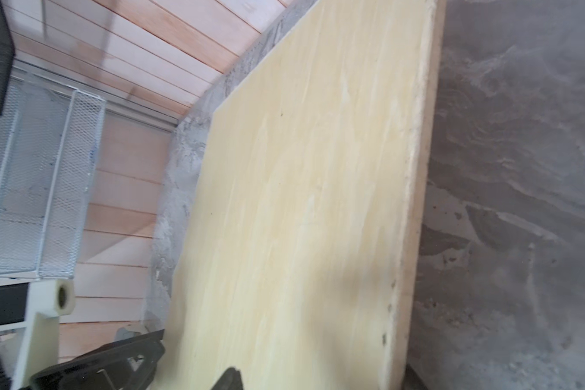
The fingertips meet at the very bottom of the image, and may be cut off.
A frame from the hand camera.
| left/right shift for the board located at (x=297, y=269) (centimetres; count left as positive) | 1.2 |
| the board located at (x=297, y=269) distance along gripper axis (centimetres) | 4.5 |
